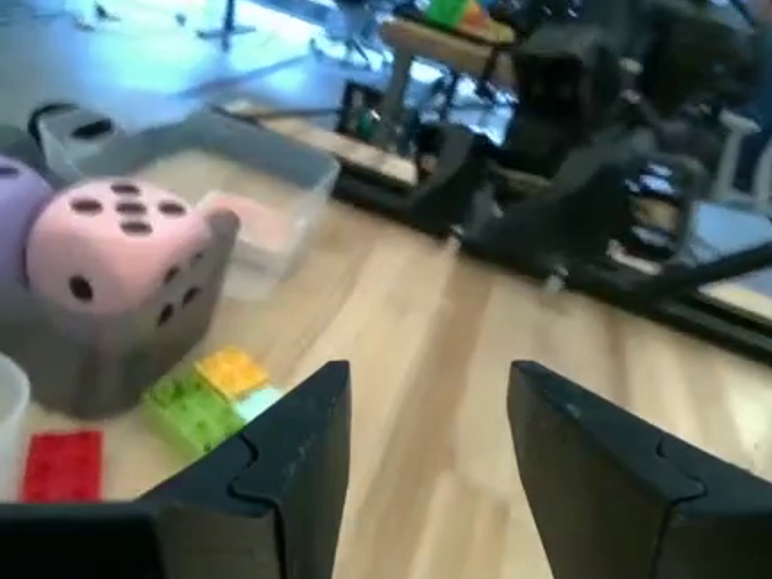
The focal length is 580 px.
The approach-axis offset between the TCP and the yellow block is 212 millimetres.
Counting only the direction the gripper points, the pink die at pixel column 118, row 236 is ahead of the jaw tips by 206 millimetres.
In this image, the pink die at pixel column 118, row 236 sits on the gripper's left.
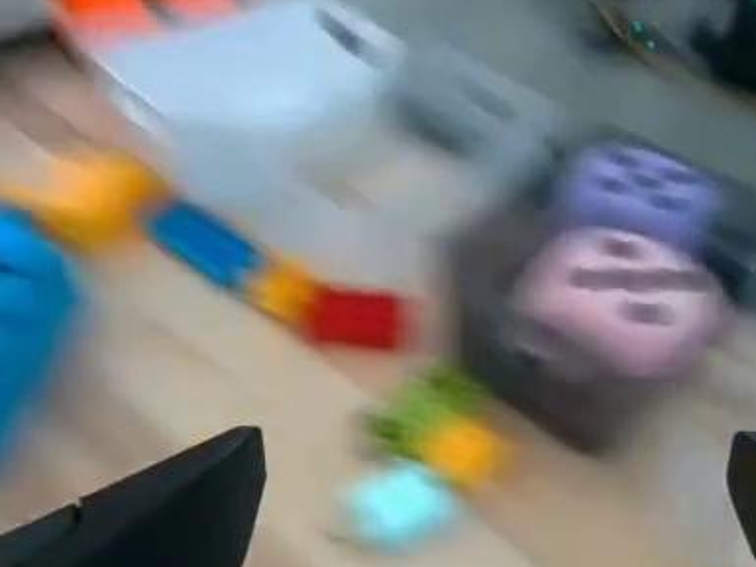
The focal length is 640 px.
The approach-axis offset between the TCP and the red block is 266 millimetres.
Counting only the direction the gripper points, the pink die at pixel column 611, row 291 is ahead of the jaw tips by 207 millimetres.
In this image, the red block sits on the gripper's left.
